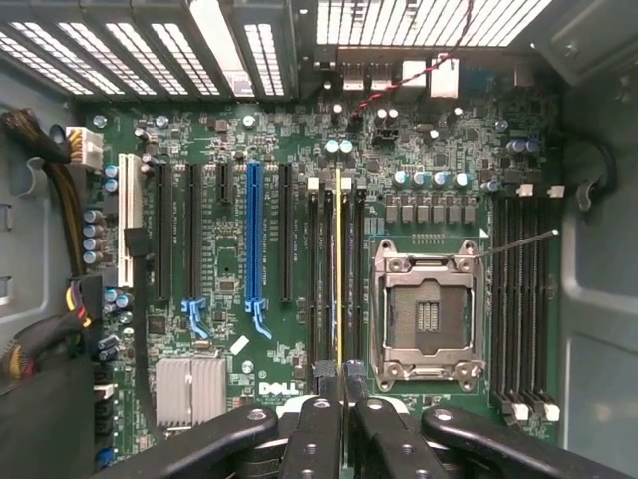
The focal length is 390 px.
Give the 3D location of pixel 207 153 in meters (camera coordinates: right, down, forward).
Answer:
(-0.074, -0.061, 0.263)

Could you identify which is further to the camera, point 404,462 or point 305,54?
point 305,54

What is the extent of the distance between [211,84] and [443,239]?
177mm

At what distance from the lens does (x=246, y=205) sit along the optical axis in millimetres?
258

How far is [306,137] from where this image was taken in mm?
264

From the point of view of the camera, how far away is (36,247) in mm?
228

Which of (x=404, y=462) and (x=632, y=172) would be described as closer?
(x=404, y=462)

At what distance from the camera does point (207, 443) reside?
8.7cm

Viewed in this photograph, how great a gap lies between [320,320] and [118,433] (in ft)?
0.520

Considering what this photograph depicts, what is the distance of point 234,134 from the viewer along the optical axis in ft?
0.864

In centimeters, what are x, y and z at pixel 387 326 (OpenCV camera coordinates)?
(4.6, 5.5, 26.2)

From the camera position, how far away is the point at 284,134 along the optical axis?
26.4 cm

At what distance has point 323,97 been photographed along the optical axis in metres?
0.263

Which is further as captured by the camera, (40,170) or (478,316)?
(478,316)

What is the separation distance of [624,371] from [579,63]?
0.551 feet

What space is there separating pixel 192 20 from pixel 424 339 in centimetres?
22.4

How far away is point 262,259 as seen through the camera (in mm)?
263
